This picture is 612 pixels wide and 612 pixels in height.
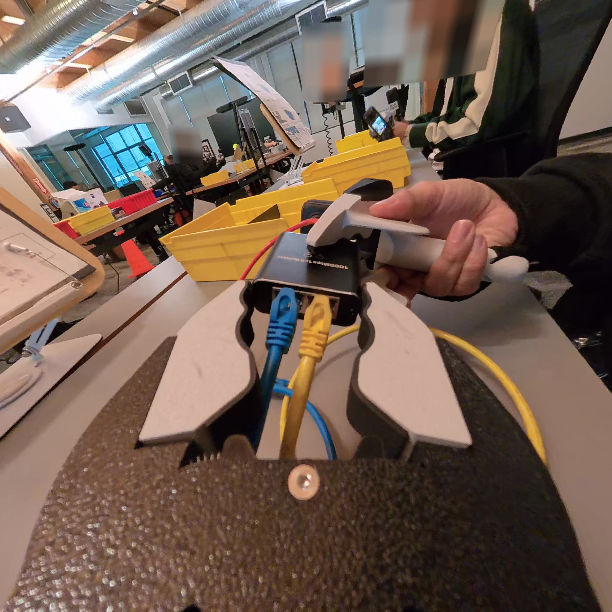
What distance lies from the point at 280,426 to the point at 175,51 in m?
7.100

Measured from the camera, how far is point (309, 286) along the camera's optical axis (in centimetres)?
12.1

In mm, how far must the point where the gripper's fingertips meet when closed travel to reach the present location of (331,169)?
679

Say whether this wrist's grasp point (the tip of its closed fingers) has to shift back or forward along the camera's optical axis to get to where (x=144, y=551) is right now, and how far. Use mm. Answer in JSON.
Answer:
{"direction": "back", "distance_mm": 102}

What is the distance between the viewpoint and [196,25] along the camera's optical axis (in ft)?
14.434

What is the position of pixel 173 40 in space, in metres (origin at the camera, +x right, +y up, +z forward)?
(-2.361, 4.725, 4.577)

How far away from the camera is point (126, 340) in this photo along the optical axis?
41.3 cm

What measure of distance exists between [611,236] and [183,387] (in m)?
0.313

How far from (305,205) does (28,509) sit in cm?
36.4

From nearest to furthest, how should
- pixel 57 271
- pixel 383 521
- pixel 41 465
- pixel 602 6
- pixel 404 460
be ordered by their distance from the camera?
pixel 383 521 < pixel 404 460 < pixel 41 465 < pixel 57 271 < pixel 602 6

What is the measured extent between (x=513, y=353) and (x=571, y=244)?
0.335ft

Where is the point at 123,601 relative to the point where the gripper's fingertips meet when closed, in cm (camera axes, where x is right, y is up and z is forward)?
(-2.6, -5.3, -10.7)

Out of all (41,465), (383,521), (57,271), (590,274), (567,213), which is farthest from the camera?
(57,271)

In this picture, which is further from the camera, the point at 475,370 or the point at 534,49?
the point at 534,49

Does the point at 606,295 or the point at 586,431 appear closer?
the point at 586,431

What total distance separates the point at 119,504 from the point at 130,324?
0.492 metres

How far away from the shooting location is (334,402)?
0.713 ft

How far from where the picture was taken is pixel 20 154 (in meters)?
4.857

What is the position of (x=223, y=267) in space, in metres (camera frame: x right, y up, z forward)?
(-0.151, 0.071, 0.471)

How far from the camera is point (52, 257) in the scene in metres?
0.373

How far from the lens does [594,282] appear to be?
0.233 metres

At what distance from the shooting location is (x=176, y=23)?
14.387 feet

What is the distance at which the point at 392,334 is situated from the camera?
0.299 feet

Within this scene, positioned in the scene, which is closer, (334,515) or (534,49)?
(334,515)

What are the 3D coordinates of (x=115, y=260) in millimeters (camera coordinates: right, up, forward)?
(-3236, 765, 4355)

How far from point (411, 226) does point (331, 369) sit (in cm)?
15.2

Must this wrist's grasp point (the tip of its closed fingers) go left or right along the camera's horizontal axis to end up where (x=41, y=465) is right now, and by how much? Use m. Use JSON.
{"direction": "left", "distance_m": 0.258}
